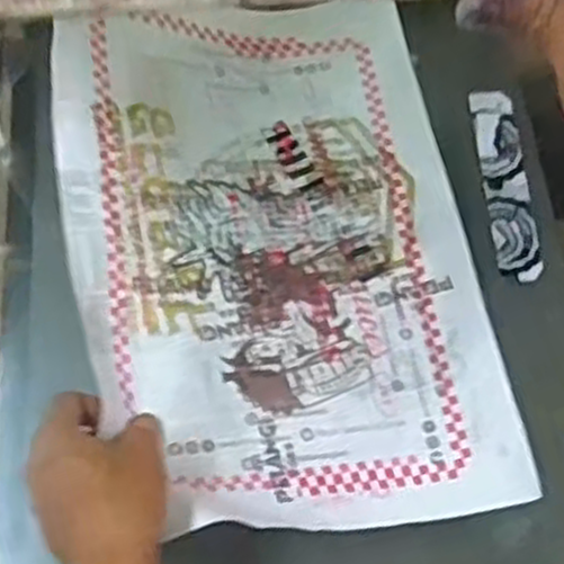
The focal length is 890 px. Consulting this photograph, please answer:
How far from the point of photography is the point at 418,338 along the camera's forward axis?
2.055 ft

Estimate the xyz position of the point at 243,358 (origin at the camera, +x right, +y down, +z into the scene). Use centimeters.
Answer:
(-2.6, 5.1, 59.7)

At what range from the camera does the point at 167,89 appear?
646 millimetres

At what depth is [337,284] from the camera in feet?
2.092

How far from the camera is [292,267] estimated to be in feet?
2.087

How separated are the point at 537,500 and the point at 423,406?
9.3 cm

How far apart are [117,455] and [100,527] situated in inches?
1.59

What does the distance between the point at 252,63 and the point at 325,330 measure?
0.224 metres

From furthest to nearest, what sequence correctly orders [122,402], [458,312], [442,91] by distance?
[442,91] → [458,312] → [122,402]

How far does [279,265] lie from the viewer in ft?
2.082

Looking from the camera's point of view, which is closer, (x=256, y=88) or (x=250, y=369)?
(x=250, y=369)

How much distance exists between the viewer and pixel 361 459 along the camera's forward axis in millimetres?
584

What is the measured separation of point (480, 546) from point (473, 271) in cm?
19.0

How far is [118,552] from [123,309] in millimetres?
178

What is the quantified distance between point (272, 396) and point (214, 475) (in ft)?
0.228

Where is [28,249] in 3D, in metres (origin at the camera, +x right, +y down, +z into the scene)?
(-0.185, -0.024, 0.649)

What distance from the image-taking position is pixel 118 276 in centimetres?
57.7

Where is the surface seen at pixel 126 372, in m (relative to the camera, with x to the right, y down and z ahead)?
(-0.098, 0.057, 0.559)

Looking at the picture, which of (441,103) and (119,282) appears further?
(441,103)

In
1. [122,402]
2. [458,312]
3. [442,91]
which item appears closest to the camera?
[122,402]

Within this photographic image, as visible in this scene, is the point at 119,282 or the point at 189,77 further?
the point at 189,77

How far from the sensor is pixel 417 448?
59.6cm

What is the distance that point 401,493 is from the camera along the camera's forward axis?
580 millimetres
